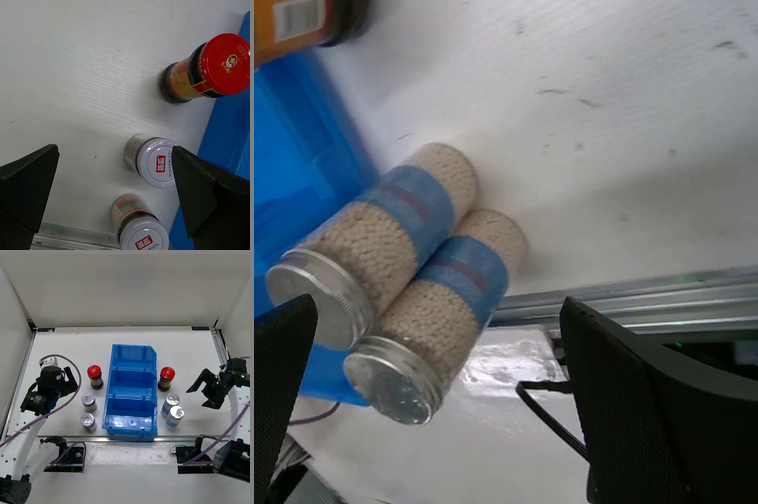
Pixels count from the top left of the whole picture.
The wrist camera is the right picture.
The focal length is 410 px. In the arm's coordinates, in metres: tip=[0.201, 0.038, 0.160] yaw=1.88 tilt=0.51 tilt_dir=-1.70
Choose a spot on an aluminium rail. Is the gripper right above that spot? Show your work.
Aluminium rail: pixel (643, 299)
Spot straight below the gripper: (556, 147)
Error right in the image ~ 0.079 m
Error up in the image ~ -0.103 m
Image right, in the arm's axes = (cos(yaw), sin(yaw)) = (cos(1.88), sin(1.88)) = (-0.304, 0.953)
Image up, in the arm's axes = (-sin(yaw), cos(yaw)) = (-0.953, -0.304)
Move = error right * image right + error up * image up = 0.079 * (-0.304, 0.953) + (-0.103) * (-0.953, -0.304) = (0.074, 0.107) m
Goal = tip + move = (0.201, 0.038) + (0.074, 0.107) = (0.275, 0.145) m
Distance to move = sqrt(0.074**2 + 0.107**2) = 0.130 m
Lined up (within 0.02 m)? 0.130 >= 0.02, so no
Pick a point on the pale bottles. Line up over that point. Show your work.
Pale bottles: pixel (381, 242)
Spot straight below the gripper: (556, 147)
Error right in the image ~ -0.061 m
Error up in the image ~ -0.023 m
Image right, in the arm's axes = (cos(yaw), sin(yaw)) = (cos(1.88), sin(1.88)) = (-0.304, 0.953)
Image up, in the arm's axes = (-sin(yaw), cos(yaw)) = (-0.953, -0.304)
Move = error right * image right + error up * image up = -0.061 * (-0.304, 0.953) + (-0.023) * (-0.953, -0.304) = (0.040, -0.051) m
Goal = tip + move = (0.201, 0.038) + (0.040, -0.051) = (0.241, -0.013) m
Distance to move = sqrt(0.040**2 + (-0.051)**2) = 0.065 m
Already lined up (within 0.02 m)? 0.065 >= 0.02, so no
